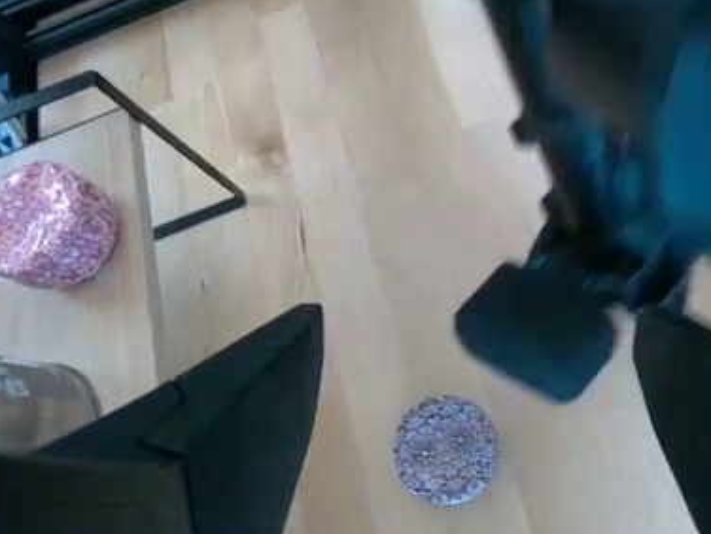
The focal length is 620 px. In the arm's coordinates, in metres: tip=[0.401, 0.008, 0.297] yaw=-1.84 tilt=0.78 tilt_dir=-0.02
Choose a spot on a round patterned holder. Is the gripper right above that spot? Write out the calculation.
Round patterned holder: pixel (445, 447)
Where the gripper would land: (558, 438)
Gap right in the image ≈ -0.067 m
Gap up in the image ≈ -0.007 m
Image right, in the arm's axes = (cos(yaw), sin(yaw)) = (cos(-1.84), sin(-1.84)) = (-0.266, -0.964)
Image up, in the arm's axes = (-sin(yaw), cos(yaw)) = (0.964, -0.266)
Move = gap right * image right + gap up * image up = -0.067 * (-0.266, -0.964) + (-0.007) * (0.964, -0.266) = (0.011, 0.066) m
Goal = tip + move = (0.401, 0.008) + (0.011, 0.066) = (0.412, 0.074) m
Length of the move = sqrt(0.011^2 + 0.066^2) = 0.067 m
Lined up (within 0.02 m)? 0.067 >= 0.02, so no
